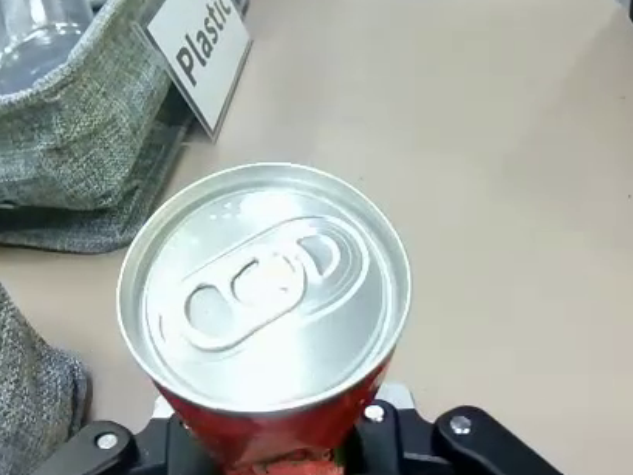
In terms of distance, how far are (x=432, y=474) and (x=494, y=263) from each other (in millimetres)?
163

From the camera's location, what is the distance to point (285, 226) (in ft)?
0.30

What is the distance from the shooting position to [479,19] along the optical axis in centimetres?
38.9

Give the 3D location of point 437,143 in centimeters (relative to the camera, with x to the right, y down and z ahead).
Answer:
(6.7, -5.1, 30.2)

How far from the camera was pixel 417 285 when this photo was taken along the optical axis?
0.794 ft

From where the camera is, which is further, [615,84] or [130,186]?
[615,84]

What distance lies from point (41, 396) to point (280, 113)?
0.717ft

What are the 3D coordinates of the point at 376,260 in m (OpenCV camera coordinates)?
(0.009, 0.004, 0.088)

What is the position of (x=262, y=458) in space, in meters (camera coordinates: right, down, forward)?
(-0.009, 0.039, 0.093)

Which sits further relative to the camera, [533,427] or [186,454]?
[533,427]

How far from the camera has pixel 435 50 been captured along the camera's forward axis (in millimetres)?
365

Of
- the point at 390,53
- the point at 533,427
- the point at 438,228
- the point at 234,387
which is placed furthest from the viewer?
the point at 390,53

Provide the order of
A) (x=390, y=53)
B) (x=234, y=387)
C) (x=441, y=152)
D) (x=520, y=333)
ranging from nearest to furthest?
(x=234, y=387) < (x=520, y=333) < (x=441, y=152) < (x=390, y=53)

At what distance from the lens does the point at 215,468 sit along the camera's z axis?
0.314 feet

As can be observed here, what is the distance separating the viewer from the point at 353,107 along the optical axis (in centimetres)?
32.8

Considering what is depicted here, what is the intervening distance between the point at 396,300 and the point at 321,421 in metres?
0.02

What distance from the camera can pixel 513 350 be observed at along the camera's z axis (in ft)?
0.71

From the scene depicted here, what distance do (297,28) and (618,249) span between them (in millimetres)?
277

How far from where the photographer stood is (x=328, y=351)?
80 millimetres

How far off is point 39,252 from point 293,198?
229mm

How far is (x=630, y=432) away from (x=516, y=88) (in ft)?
0.72

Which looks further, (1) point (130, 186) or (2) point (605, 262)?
(1) point (130, 186)

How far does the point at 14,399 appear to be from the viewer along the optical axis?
0.512 feet
